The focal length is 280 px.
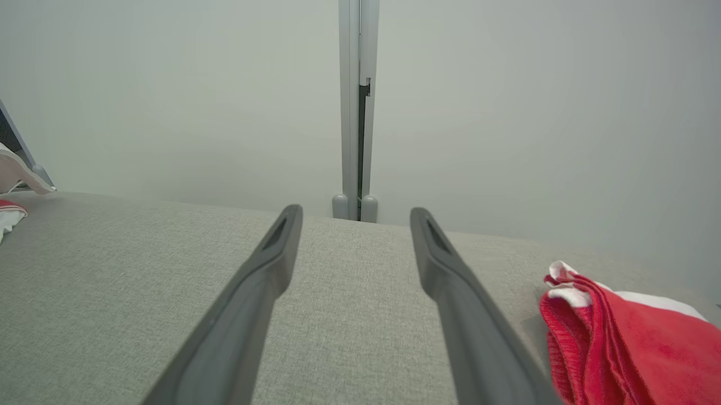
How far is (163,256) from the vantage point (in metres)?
0.290

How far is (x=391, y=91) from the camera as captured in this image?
0.521 meters

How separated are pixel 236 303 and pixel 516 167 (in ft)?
1.964

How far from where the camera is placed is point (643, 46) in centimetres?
41.0

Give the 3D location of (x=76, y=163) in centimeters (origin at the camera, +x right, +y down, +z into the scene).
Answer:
(-81.4, -10.7, 75.8)

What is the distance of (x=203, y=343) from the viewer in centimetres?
5.6

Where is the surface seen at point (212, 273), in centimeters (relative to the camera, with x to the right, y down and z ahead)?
(-14.4, 7.3, 26.8)

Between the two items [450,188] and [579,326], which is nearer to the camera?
[579,326]

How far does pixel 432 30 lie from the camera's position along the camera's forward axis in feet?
1.503

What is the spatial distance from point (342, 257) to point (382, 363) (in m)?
0.121

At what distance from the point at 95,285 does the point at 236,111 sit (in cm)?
43.5

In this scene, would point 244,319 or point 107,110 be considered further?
point 107,110

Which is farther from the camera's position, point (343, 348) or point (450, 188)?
point (450, 188)

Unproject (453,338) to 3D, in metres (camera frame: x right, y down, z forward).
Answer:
(0.024, 0.035, 0.068)

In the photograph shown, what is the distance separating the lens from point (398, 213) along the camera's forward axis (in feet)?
2.148

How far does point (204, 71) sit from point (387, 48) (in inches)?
14.87

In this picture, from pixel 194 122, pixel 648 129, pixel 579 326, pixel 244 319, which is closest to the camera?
pixel 244 319

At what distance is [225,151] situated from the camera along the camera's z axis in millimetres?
643

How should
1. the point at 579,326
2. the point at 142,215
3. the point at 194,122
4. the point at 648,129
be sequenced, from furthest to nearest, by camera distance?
the point at 194,122 → the point at 648,129 → the point at 142,215 → the point at 579,326

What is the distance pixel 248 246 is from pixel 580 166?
1.987 feet

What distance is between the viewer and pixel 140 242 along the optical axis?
310 millimetres

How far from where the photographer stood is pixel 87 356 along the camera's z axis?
0.191 m

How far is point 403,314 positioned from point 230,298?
19.3cm
